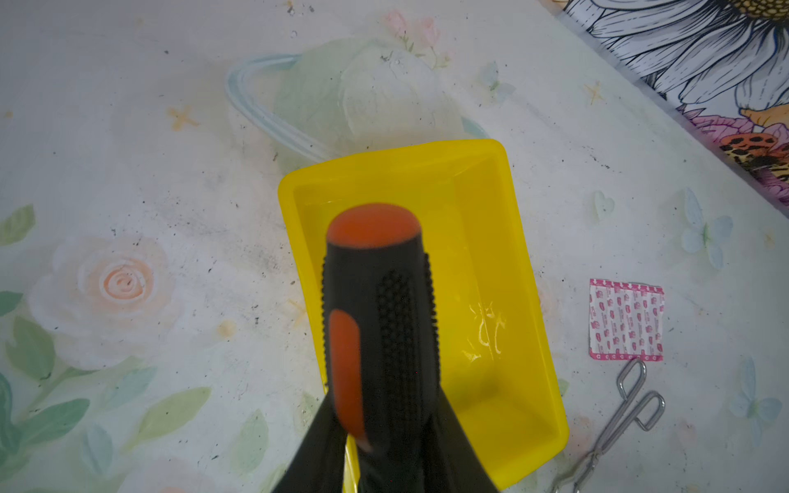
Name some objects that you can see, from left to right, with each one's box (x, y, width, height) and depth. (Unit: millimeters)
- yellow plastic tray: [279, 140, 289, 349]; 288 mm
- pink and white packet: [589, 279, 76, 83]; 351 mm

